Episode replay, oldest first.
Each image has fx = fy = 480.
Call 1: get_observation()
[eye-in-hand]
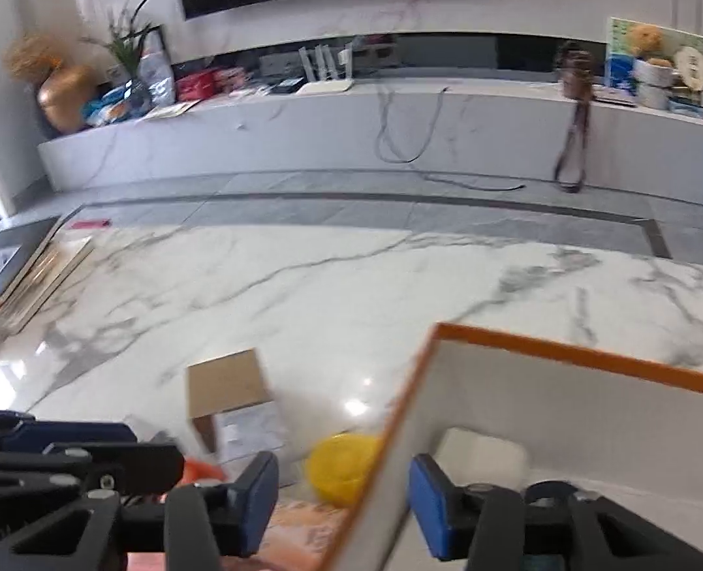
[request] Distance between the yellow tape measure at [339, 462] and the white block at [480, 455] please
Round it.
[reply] Approx. 0.1 meters
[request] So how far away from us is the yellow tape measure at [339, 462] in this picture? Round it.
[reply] Approx. 0.3 meters
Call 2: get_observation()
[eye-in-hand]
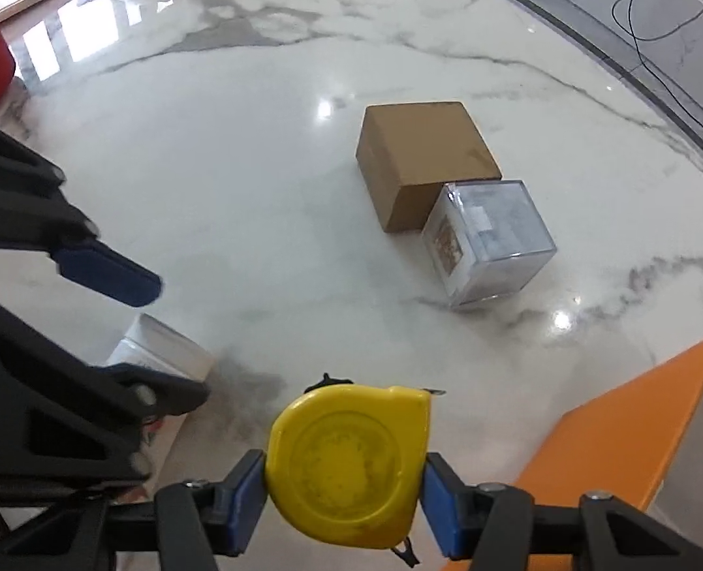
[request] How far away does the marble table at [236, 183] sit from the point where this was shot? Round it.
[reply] Approx. 0.3 meters
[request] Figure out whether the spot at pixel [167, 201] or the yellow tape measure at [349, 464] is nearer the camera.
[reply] The yellow tape measure at [349, 464]
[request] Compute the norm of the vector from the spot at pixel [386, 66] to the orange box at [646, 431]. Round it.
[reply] Approx. 0.3 meters
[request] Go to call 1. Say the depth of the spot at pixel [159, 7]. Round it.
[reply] Approx. 1.9 meters
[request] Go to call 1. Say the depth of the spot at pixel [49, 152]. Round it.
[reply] Approx. 2.3 meters
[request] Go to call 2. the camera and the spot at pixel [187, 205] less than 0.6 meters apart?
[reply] Yes
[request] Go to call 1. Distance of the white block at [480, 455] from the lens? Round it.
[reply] Approx. 0.3 meters
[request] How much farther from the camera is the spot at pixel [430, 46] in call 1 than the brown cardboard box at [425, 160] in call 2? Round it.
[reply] 1.5 meters
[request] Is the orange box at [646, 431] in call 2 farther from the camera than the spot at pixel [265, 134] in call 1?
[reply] No
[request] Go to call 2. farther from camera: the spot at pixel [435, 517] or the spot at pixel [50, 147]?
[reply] The spot at pixel [50, 147]
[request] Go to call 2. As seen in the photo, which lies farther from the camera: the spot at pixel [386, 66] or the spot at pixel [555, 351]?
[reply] The spot at pixel [386, 66]
